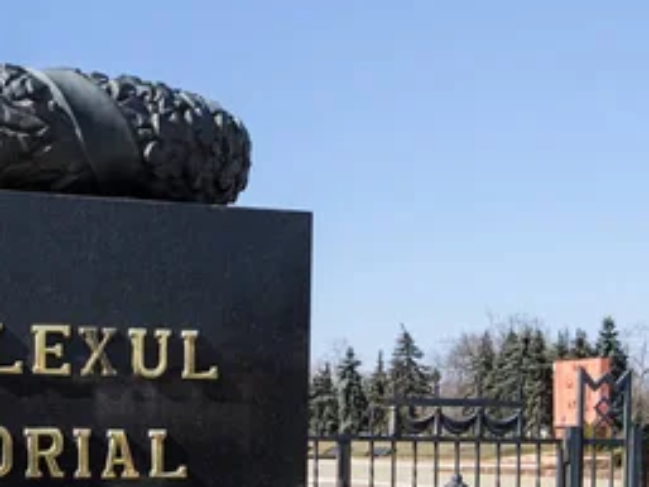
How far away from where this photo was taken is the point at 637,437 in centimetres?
1037

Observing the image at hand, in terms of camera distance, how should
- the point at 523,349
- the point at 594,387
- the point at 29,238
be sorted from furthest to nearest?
the point at 523,349 → the point at 594,387 → the point at 29,238

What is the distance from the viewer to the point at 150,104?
2.70m

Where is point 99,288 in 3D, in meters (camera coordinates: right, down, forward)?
(-0.45, 0.09, 2.66)

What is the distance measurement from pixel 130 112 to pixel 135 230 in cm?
24

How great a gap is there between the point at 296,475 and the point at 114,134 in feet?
2.64

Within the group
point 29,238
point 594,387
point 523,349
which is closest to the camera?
point 29,238

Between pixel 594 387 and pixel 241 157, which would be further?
pixel 594 387

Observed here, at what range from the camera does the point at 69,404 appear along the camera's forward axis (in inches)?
103

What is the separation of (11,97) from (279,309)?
2.28ft

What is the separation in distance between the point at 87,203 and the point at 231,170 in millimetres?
345

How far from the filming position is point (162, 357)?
2695mm

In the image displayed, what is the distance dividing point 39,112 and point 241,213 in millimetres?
458

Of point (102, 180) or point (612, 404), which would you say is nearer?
point (102, 180)

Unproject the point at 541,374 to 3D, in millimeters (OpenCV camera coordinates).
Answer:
(7079, 4281, 43000)

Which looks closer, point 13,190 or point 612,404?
point 13,190

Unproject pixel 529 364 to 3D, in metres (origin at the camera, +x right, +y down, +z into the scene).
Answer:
(7.18, 4.26, 46.34)

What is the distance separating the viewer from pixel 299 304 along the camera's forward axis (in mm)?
2799

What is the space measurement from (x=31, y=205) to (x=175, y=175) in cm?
31

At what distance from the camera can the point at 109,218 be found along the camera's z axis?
2661mm

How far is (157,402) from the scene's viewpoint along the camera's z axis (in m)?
2.69

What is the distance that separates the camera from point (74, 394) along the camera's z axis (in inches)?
104

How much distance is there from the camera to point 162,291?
2.70 metres
